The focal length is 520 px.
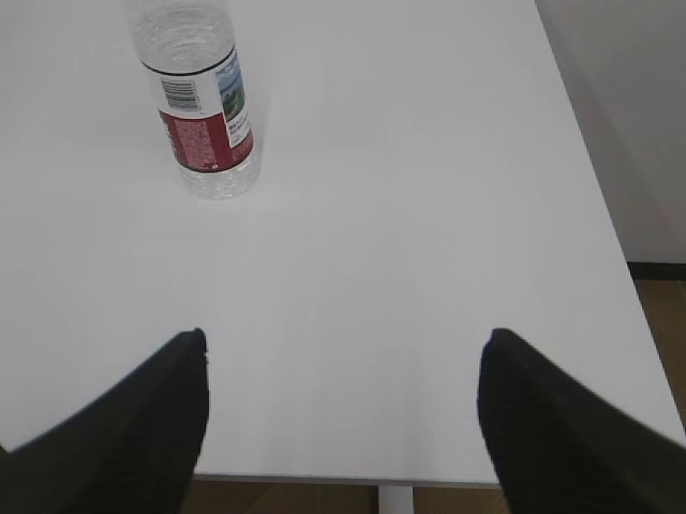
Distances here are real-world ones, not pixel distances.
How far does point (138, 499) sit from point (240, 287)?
0.32m

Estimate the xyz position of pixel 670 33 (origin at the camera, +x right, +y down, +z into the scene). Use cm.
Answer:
(45.8, -28.8, 74.5)

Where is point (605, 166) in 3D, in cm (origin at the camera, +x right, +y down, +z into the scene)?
(48.1, -13.2, 98.0)

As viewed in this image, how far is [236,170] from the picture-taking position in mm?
420

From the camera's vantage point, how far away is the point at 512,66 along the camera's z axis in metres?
0.56

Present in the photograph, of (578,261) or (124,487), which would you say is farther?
(578,261)

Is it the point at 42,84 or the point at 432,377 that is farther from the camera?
the point at 42,84

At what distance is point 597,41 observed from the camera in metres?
0.77

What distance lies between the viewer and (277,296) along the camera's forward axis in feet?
1.27

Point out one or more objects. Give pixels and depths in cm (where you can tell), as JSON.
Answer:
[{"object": "brown floor", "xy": [661, 322], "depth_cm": 127.4}, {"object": "light wall", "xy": [631, 97], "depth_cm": 84.8}, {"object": "white leg", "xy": [396, 501]}]

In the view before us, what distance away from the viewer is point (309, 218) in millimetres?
431

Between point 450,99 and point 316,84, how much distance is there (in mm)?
135

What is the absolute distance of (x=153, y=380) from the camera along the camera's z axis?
3.58 inches

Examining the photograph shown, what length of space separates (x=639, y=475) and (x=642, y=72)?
0.89 metres

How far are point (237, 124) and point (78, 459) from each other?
1.119 feet

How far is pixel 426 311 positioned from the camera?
38.3cm

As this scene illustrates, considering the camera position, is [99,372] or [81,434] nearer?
[81,434]

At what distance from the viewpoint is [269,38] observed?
57.4 cm
